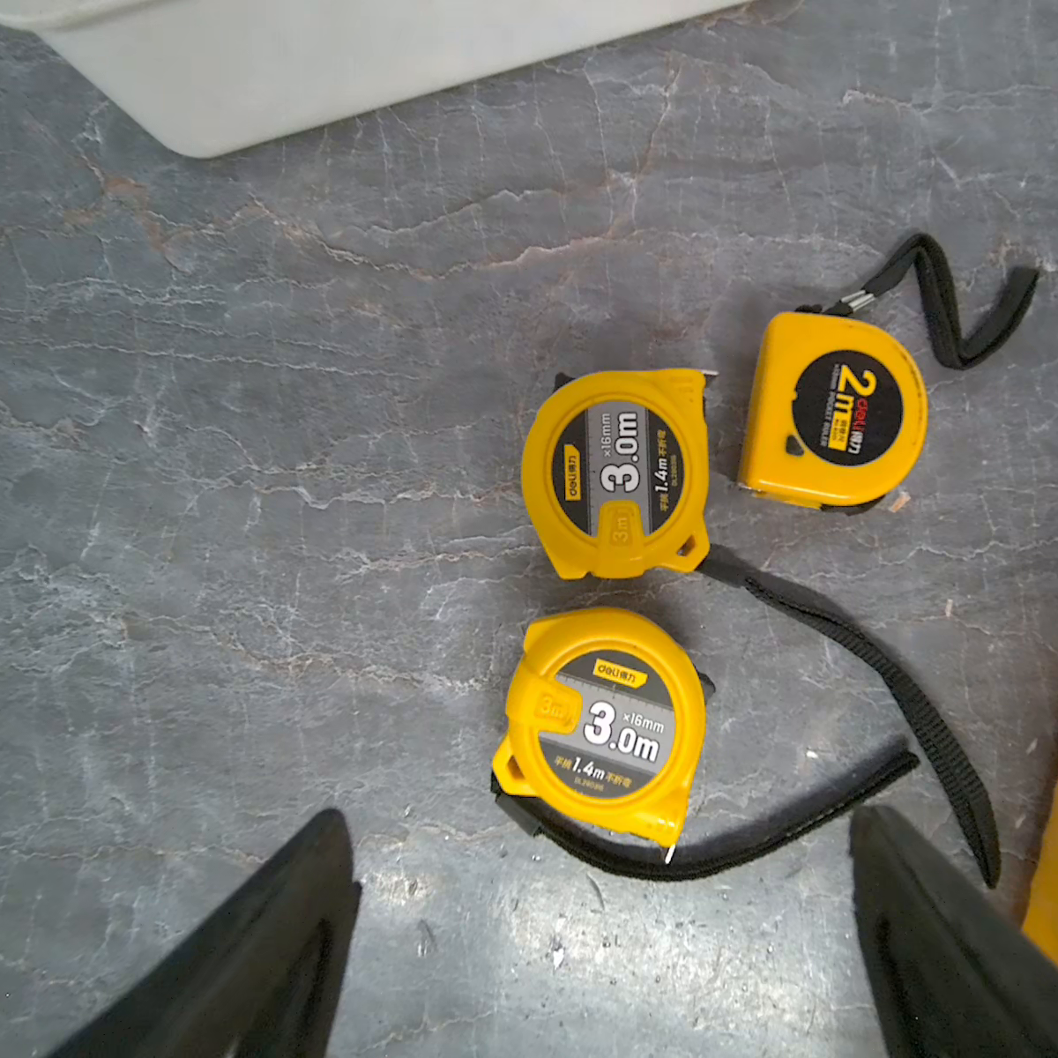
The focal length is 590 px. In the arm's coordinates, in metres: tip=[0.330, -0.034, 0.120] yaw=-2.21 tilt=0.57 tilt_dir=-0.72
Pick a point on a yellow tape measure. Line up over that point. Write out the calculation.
Yellow tape measure: pixel (600, 747)
Where the gripper would land: (580, 727)
Offset right in the image ~ 0.006 m
Offset up in the image ~ -0.005 m
Image right, in the arm's axes = (cos(yaw), sin(yaw)) = (cos(-2.21), sin(-2.21)) = (-0.597, -0.803)
Image up, in the arm's axes = (-sin(yaw), cos(yaw)) = (0.803, -0.597)
Move = offset right * image right + offset up * image up = 0.006 * (-0.597, -0.803) + (-0.005) * (0.803, -0.597) = (-0.008, -0.002) m
New position = tip + move = (0.330, -0.034) + (-0.008, -0.002) = (0.322, -0.036) m
Distance to move = sqrt((-0.008)**2 + (-0.002)**2) = 0.008 m
Lined up before the move (within 0.02 m)? 0.008 < 0.02, so yes
